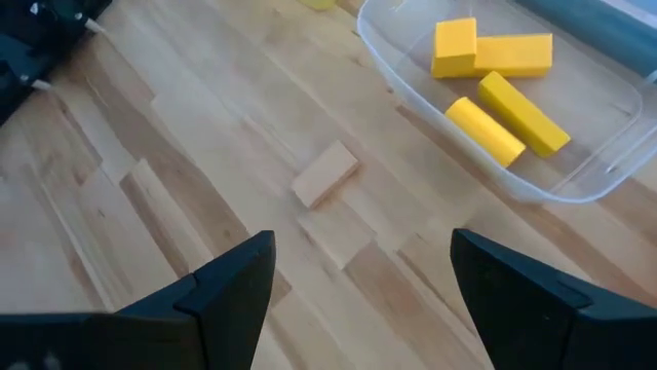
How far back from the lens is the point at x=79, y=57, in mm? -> Close to 447 mm.
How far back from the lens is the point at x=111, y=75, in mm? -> Close to 422 mm.
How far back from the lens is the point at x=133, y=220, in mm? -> Close to 366 mm.
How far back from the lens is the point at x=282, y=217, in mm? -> Close to 317 mm.
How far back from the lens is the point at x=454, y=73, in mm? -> Close to 282 mm.
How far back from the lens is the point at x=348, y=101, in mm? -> Close to 322 mm.
